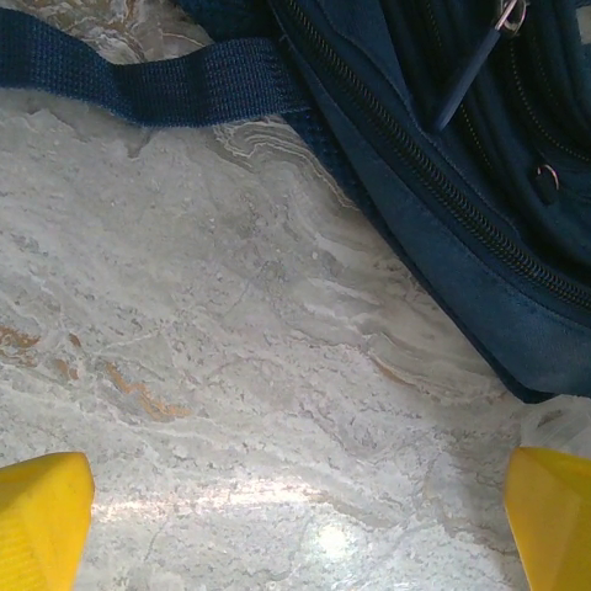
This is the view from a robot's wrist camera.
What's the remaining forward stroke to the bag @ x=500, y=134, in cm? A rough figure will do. I'd say 9 cm.
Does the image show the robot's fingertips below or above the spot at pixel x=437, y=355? The robot's fingertips appear below the spot at pixel x=437, y=355 in the image.
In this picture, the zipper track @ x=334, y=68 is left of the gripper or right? Right.
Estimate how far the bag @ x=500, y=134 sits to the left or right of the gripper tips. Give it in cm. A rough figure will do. It comes to 6 cm to the right.
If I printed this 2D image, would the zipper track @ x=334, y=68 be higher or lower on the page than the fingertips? The zipper track @ x=334, y=68 is higher in the 2D image.
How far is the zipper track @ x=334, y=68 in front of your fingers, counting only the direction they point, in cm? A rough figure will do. 9 cm or so.
